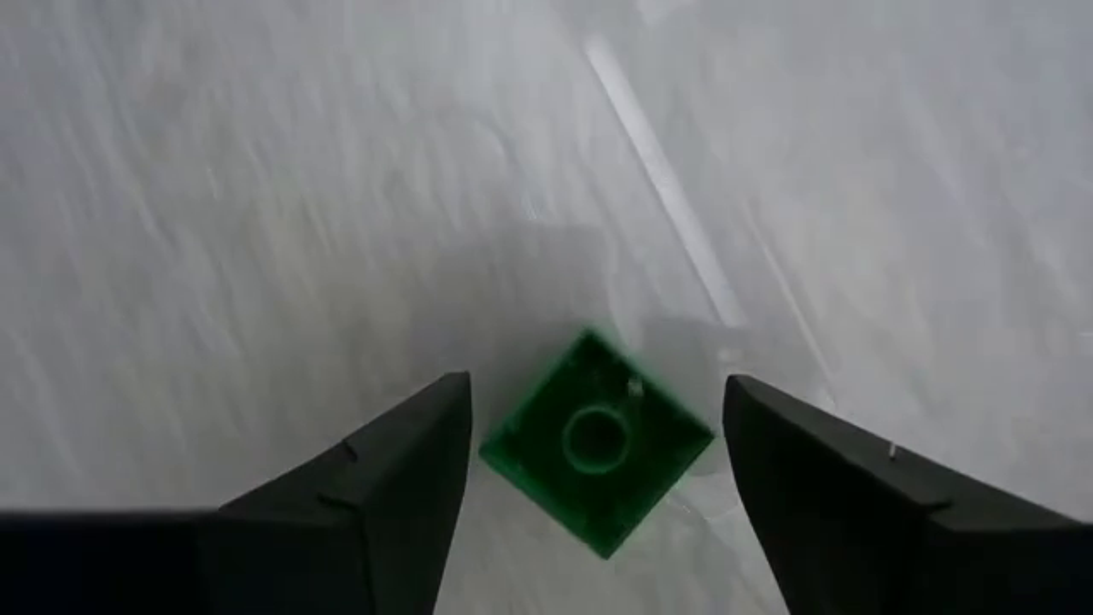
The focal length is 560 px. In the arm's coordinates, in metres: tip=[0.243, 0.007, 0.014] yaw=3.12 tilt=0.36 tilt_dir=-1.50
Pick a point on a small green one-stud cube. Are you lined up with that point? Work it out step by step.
Small green one-stud cube: at (595, 441)
Spot straight below the gripper: (599, 402)
Error right in the image ≈ -0.002 m
Error up in the image ≈ -0.008 m
Image right, in the arm's axes = (cos(yaw), sin(yaw)) = (cos(3.12), sin(3.12)) = (-1.000, 0.022)
Image up, in the arm's axes = (-sin(yaw), cos(yaw)) = (-0.022, -1.000)
Move = error right * image right + error up * image up = -0.002 * (-1.000, 0.022) + (-0.008) * (-0.022, -1.000) = (0.002, 0.008) m
Goal = tip + move = (0.243, 0.007) + (0.002, 0.008) = (0.245, 0.015) m
Distance to move = sqrt(0.002^2 + 0.008^2) = 0.008 m
Lined up (within 0.02 m)? 0.008 < 0.02, so yes
